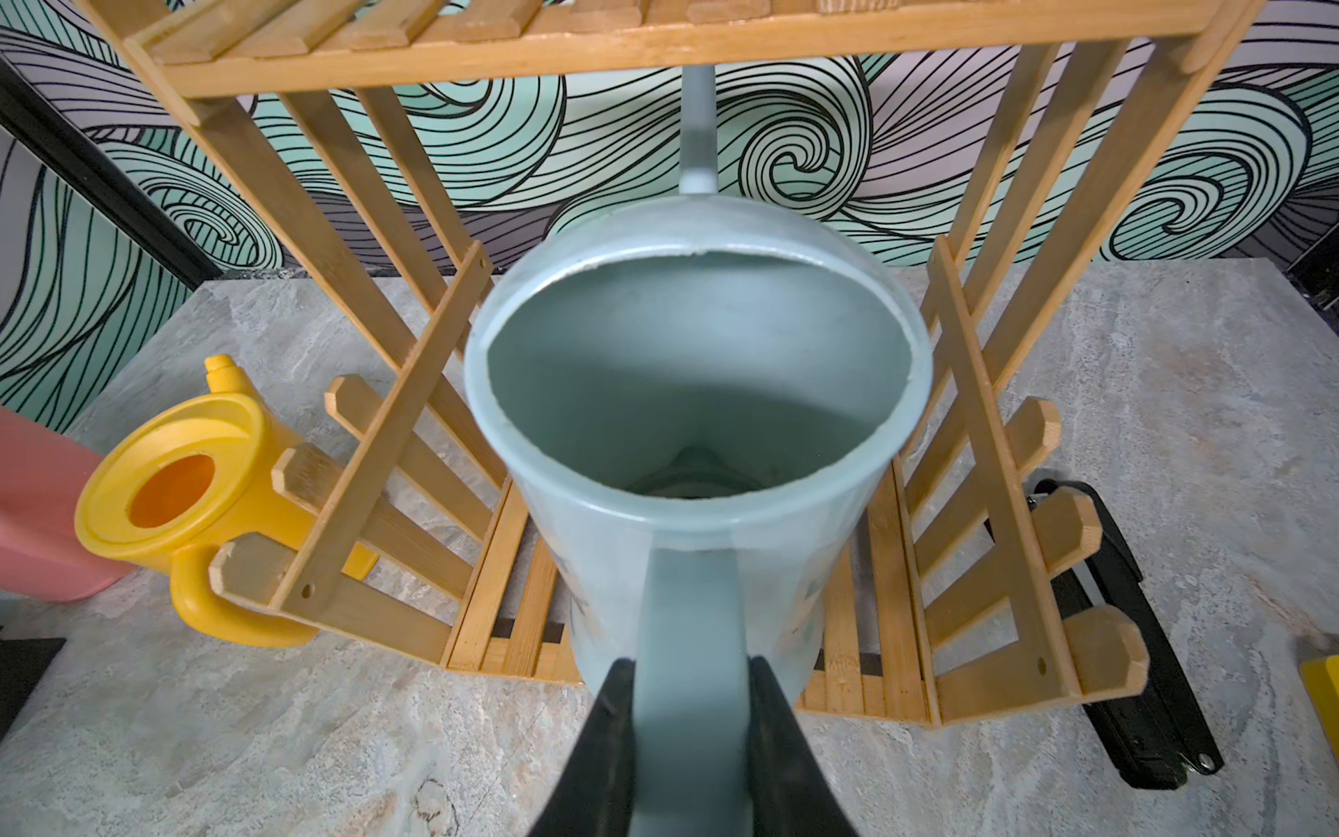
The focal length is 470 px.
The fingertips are 21.1 centimeters off the table.
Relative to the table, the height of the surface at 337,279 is 19.0 centimeters.
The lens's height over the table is 31.8 centimeters.
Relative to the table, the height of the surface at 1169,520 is 0.0 centimeters.
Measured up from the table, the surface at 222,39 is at 26.9 centimeters.
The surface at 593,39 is 26.8 centimeters above the table.
